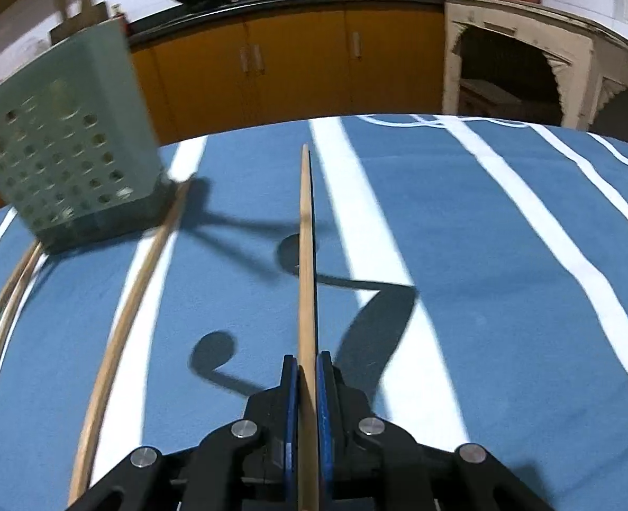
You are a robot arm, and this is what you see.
> Identify whichever of the spot at pixel <107, 52> and the spot at pixel <264, 509> lies farther from the camera.
the spot at pixel <107, 52>
> Identify whichever of the spot at pixel <70, 375> and the spot at pixel <406, 465> lies farther from the camera.
the spot at pixel <70, 375>
> Identify whichever of the spot at pixel <270, 106> and the blue striped table at <519, 283> lies farther from the camera.
the spot at pixel <270, 106>
> Identify whichever of the spot at pixel <349, 43> and the spot at pixel <269, 133> lies farther from the camera.
the spot at pixel <349, 43>
> Report the point-to-point distance between the blue striped table at <519, 283> and the spot at pixel <107, 52>. Roughly is fine.
27 cm
> Checking: how far is the spot at pixel <270, 106> from the spot at pixel <269, 133>? Roughly is fine.
110 cm
> Estimate the true distance between the spot at pixel <406, 465> and the spot at pixel <264, 509>. Roughly is fine.
7 cm
